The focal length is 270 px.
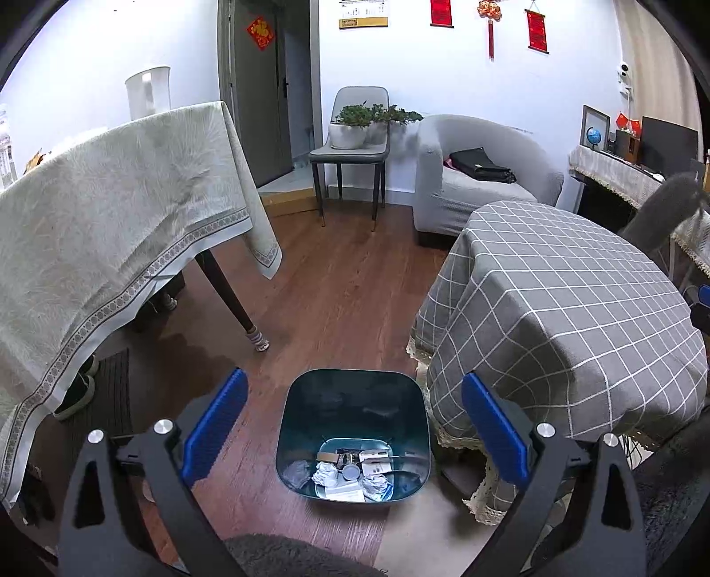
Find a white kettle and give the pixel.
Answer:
[148,87]

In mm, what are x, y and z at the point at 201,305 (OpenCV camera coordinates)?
(-640, 46, 1020)

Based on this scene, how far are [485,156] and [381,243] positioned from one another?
0.813m

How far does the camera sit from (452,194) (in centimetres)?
108.5

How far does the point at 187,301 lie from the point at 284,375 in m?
0.631

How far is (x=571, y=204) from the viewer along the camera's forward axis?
124.3cm

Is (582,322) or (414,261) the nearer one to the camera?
(582,322)

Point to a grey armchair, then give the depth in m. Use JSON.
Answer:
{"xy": [473, 194], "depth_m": 1.059}

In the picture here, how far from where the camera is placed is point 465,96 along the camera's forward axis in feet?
4.053

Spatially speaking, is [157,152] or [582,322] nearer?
[582,322]

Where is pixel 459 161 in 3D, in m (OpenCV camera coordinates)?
(0.561, -0.708, 1.254)

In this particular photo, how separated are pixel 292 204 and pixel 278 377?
1265 mm

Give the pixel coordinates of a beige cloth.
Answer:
(111, 213)

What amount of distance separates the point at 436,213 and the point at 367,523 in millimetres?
1181

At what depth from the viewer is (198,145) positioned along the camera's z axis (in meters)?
0.376

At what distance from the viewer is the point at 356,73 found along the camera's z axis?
1315 mm

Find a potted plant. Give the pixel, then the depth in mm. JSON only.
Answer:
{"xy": [355, 129], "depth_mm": 1256}

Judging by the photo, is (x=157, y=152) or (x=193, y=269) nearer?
(x=157, y=152)

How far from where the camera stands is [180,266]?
1.358ft

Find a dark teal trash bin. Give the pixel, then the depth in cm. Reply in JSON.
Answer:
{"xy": [353, 395], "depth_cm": 49.5}

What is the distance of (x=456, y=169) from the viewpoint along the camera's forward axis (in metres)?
1.297

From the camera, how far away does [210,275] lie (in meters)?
0.621
